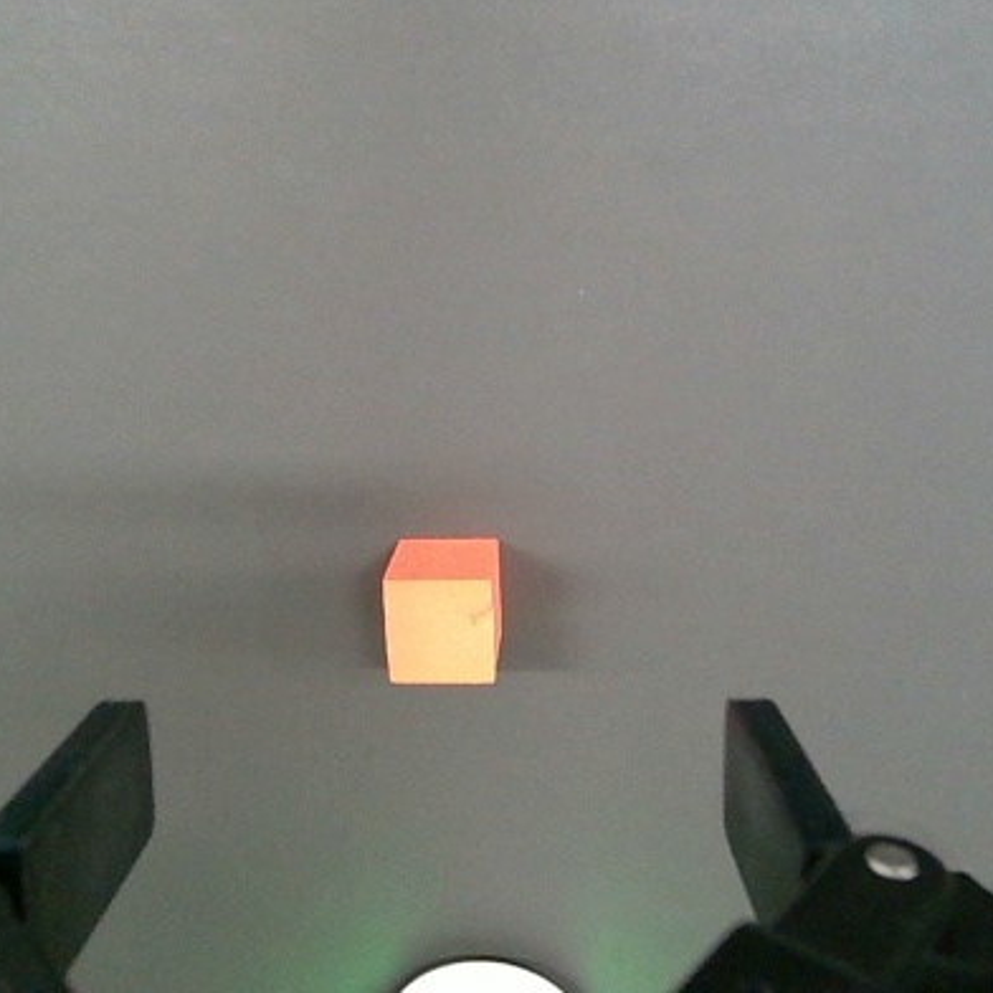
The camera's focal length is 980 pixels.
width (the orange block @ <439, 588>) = 6.4 cm
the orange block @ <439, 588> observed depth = 53.7 cm
